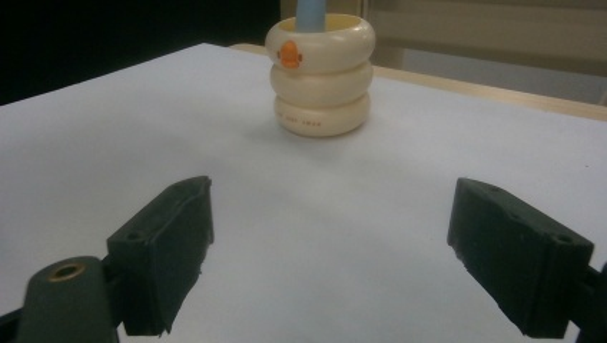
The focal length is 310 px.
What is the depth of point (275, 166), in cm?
28.4
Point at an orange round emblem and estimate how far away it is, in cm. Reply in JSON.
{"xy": [288, 55], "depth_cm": 26.5}
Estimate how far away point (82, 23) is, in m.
0.622
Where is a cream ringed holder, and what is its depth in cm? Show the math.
Location: (322, 70)
Edge pixels: (320, 33), (320, 135)
Size in the image = 135 - 33 = 102 px
True size ≈ 9.3 cm
Distance = focal length · true size / size in the image = 310 · 9.3 / 102 = 28.3 cm
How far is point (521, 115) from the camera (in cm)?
33.7
